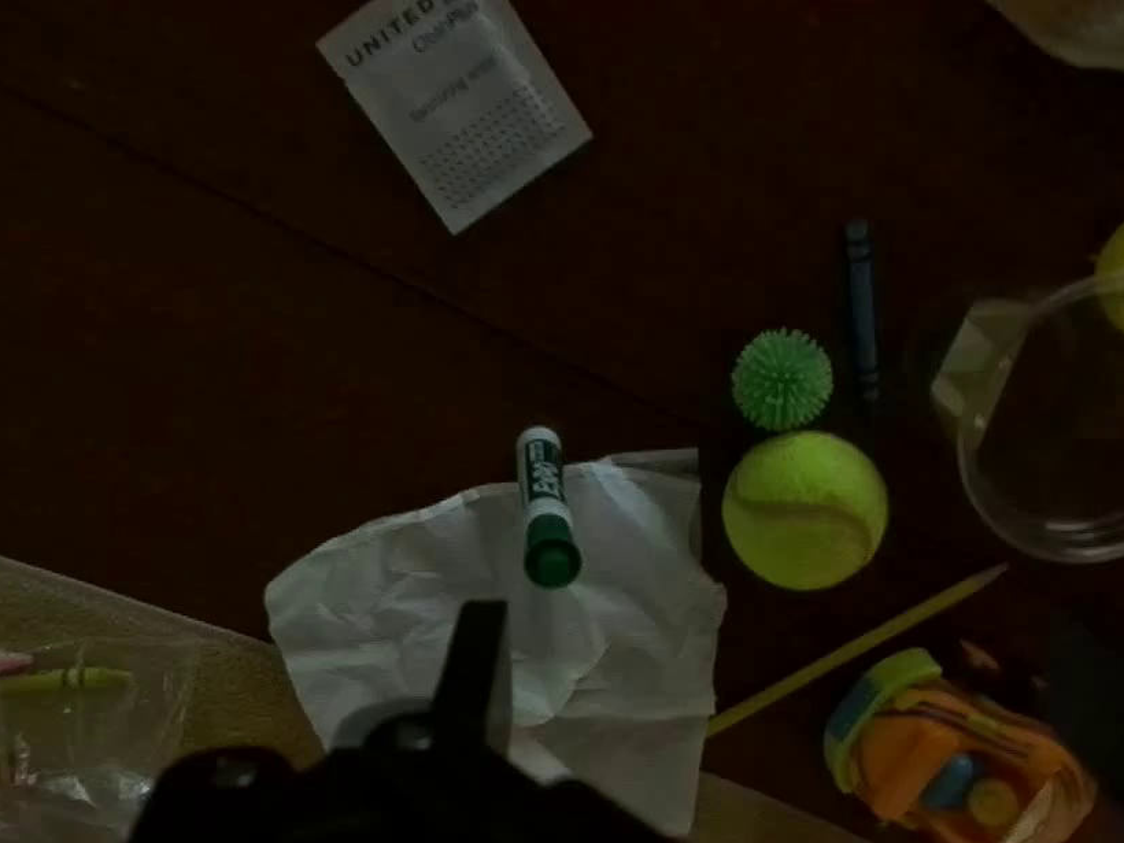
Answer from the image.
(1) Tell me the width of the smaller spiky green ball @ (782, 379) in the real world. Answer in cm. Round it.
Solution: around 4 centimetres
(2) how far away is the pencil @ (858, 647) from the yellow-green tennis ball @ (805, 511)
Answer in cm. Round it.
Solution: around 12 centimetres
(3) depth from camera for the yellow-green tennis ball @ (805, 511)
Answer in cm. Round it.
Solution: around 38 centimetres
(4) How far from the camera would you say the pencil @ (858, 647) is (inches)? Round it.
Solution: around 18 inches
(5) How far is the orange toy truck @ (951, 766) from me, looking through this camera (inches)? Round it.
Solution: around 17 inches
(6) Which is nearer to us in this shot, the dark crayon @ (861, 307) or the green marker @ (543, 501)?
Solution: the green marker
